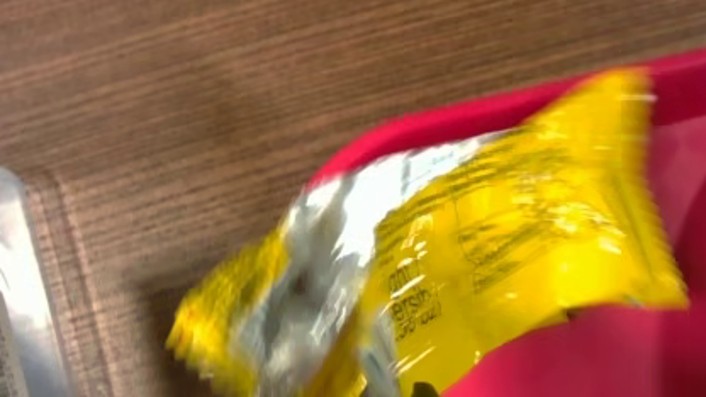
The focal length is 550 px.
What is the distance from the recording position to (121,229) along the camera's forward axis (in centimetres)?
16.3

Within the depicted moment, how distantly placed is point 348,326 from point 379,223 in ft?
0.08

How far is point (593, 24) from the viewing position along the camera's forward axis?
0.15 m

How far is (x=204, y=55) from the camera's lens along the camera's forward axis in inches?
6.59

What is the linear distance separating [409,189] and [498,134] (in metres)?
0.03

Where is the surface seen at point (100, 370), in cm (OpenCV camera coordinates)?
(-6.9, 4.7, 15.6)

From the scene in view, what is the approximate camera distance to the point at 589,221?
0.12m

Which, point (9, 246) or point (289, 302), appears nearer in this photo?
point (289, 302)

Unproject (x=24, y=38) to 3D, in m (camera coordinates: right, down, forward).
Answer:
(-0.098, -0.048, 0.176)

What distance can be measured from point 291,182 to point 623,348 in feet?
0.33

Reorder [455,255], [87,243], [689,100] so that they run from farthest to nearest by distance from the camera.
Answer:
[87,243] > [689,100] > [455,255]

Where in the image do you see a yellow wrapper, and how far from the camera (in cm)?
(489, 248), 11.9 cm

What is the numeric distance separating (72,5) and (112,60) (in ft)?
0.07

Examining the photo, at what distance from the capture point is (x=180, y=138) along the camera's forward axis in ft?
0.54

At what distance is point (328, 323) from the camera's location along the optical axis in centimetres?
12.1

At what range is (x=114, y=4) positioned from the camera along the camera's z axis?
0.17 metres

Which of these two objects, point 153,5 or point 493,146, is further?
point 153,5

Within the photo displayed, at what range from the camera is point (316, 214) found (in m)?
0.13
